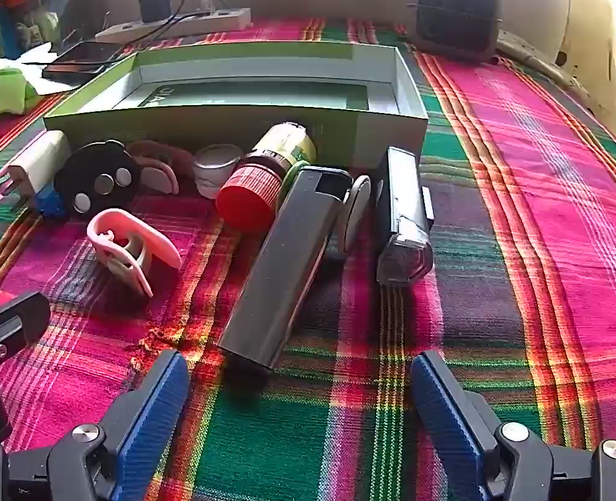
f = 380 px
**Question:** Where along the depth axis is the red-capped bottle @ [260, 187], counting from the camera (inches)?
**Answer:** Depth: 6.0 inches.

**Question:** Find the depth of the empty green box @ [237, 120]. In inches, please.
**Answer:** Maybe 7.5 inches.

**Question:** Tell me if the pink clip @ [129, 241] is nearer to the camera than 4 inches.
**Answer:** No.

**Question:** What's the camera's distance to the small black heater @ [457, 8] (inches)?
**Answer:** Maybe 14.2 inches.

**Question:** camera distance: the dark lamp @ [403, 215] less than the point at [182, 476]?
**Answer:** No.

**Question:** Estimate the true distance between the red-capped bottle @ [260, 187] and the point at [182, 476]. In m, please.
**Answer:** approx 0.112 metres

